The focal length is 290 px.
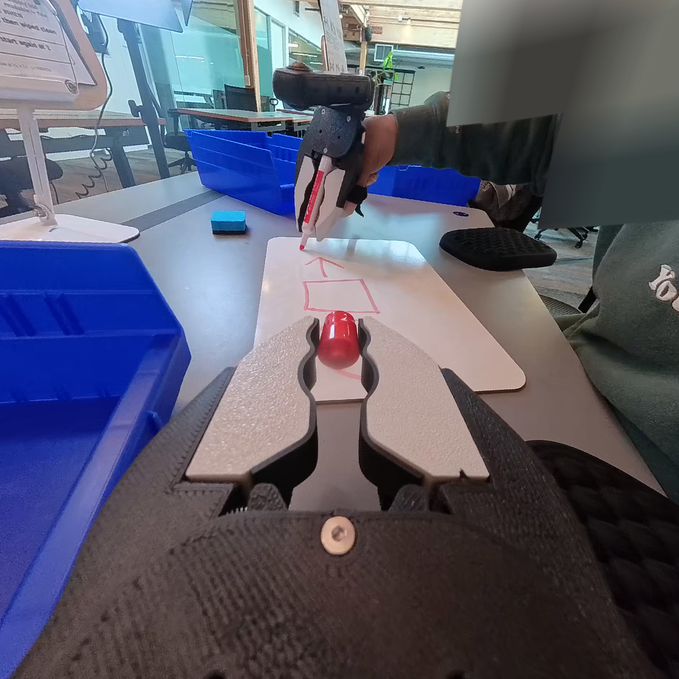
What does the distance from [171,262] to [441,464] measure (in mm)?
391

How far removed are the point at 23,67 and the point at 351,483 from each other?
1.616 ft

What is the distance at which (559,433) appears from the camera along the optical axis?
0.672 ft

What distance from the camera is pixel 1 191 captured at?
1716mm

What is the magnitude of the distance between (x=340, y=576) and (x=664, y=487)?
255mm

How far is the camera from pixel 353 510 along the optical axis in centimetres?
15.5

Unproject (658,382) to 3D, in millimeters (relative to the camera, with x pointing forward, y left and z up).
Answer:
(210, -234, -31)

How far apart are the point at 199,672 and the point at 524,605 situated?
46mm

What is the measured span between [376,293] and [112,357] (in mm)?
252

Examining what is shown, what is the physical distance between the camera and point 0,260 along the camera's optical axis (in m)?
0.140

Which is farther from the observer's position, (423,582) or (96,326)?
(96,326)

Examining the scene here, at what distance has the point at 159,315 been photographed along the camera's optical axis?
0.171 metres

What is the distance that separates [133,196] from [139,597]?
27.48 inches

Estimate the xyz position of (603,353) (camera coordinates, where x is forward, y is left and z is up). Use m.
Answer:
(0.263, -0.243, -0.013)

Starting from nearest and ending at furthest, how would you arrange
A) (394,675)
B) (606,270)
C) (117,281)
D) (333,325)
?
(394,675) < (333,325) < (117,281) < (606,270)

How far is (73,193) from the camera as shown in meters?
2.536

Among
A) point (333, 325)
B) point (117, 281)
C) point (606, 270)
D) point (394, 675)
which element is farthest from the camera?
point (606, 270)

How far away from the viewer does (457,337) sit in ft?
0.924

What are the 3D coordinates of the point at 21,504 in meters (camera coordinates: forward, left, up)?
(0.143, 0.159, -0.082)

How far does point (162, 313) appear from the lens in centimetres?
17.1

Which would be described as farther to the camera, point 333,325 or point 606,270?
point 606,270

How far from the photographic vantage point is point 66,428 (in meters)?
0.176
